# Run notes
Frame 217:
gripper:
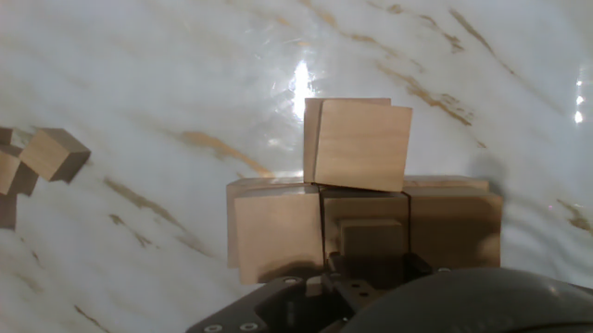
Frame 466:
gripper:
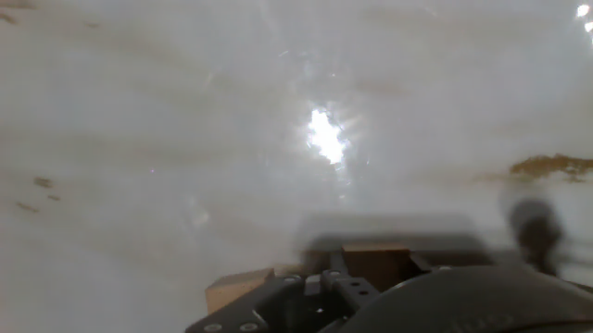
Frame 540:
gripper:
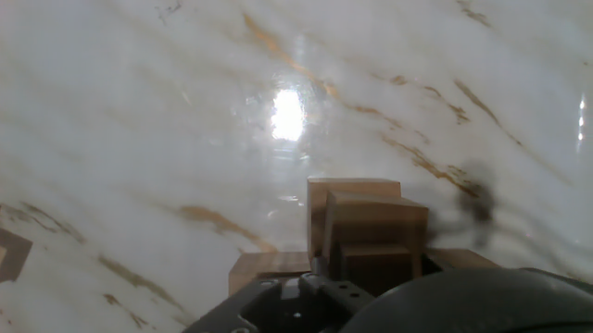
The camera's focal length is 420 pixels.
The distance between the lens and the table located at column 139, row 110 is 327mm.
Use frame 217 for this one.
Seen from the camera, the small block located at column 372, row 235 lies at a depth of 179mm.
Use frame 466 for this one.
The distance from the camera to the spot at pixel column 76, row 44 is 299mm.
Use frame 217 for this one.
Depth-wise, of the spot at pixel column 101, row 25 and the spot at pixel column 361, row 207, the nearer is the spot at pixel column 361, row 207.
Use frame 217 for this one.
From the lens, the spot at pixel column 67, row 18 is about 340mm away.
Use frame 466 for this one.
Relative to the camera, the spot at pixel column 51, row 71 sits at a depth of 301mm.
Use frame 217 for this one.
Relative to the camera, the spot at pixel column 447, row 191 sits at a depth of 248mm.
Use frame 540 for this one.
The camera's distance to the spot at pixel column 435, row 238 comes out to 331mm.
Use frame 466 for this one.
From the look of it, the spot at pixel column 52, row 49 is 300mm from the camera.
